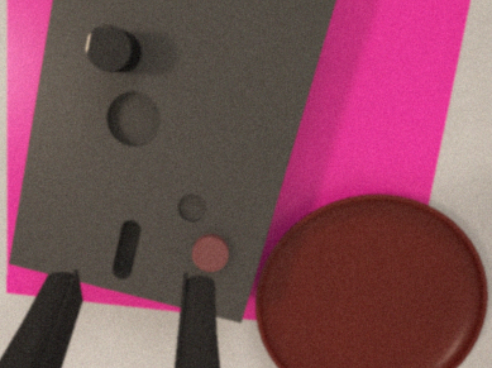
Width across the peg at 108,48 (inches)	0.9
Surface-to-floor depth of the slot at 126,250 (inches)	0.7
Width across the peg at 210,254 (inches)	0.8
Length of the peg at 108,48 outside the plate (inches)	1.2
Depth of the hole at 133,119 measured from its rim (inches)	0.3
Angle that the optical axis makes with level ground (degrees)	79
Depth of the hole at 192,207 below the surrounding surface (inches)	0.2
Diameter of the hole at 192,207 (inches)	0.7
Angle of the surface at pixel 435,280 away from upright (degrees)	90
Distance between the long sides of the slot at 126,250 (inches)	0.5
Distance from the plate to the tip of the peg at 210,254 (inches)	0.3
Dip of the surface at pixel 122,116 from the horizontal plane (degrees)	0
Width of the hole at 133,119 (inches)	1.2
